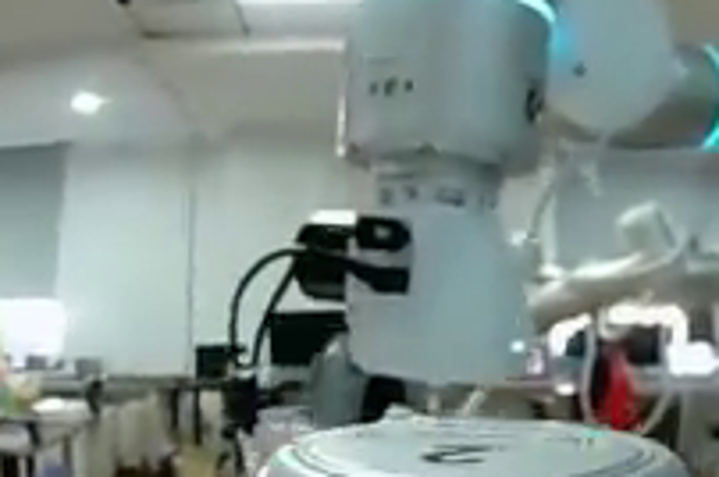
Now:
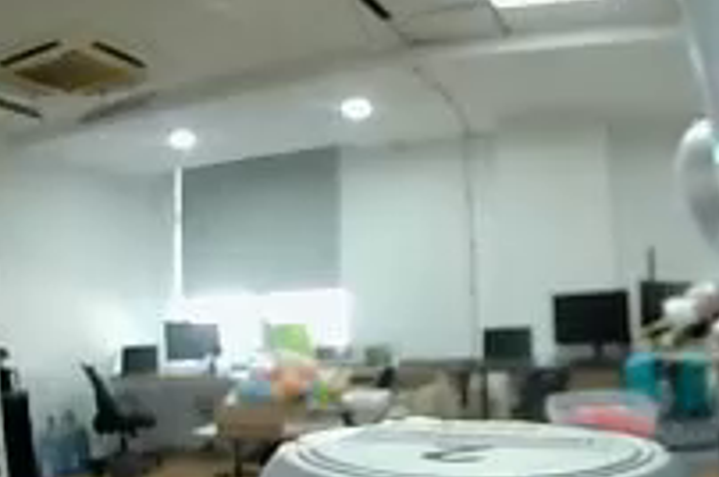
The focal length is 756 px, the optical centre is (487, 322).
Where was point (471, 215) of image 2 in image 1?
[192, 226]
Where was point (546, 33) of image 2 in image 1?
[287, 35]
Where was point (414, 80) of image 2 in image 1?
[146, 76]
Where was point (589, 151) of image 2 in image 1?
[315, 165]
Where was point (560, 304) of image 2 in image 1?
[276, 323]
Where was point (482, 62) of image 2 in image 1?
[217, 62]
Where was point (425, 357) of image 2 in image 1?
[136, 372]
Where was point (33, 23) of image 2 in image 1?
out of view
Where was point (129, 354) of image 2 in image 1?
out of view
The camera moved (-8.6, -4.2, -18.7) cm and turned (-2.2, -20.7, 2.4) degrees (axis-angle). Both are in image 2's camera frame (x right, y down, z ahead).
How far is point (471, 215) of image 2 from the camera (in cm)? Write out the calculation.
Match in image 1: (192, 226)
Lens distortion: too large to triangulate
Estimated depth ≈ 504.2 cm
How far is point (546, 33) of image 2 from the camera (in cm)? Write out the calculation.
Match in image 1: (287, 35)
Lens distortion: too large to triangulate
Estimated depth ≈ 394.2 cm
